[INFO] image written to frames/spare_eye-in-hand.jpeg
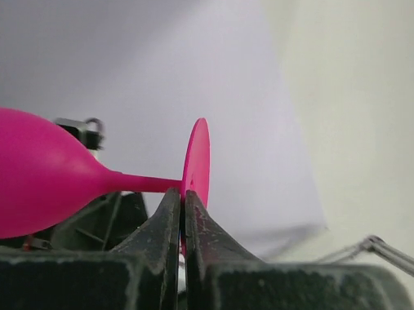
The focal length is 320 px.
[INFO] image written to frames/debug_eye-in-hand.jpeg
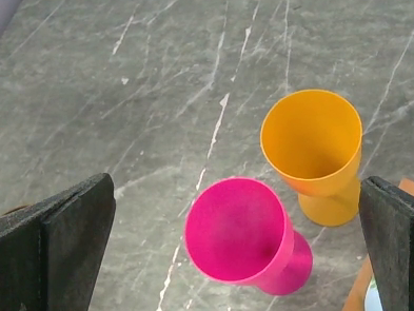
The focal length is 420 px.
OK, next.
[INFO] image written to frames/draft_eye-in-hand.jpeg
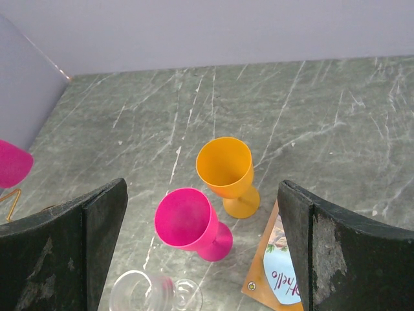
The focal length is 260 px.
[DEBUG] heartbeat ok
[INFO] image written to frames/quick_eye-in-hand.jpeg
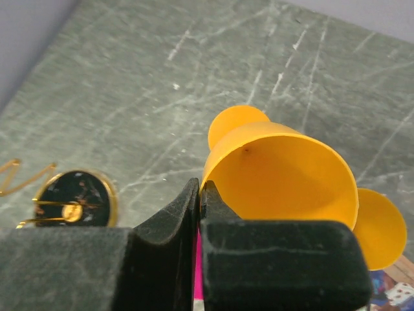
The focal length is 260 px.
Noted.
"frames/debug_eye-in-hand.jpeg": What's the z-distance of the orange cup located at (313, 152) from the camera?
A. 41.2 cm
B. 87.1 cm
A
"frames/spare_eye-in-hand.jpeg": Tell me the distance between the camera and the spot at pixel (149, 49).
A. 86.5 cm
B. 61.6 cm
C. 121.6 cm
A
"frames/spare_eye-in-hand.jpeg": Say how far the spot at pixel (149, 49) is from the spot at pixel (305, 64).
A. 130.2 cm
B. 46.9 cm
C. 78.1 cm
B
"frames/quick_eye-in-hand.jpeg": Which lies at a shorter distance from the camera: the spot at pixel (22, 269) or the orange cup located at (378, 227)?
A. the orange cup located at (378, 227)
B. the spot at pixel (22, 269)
B
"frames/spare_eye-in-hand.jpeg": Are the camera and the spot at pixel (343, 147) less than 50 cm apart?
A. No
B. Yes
A
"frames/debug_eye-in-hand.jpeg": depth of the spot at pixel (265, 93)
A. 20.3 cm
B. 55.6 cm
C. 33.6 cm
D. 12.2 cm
B
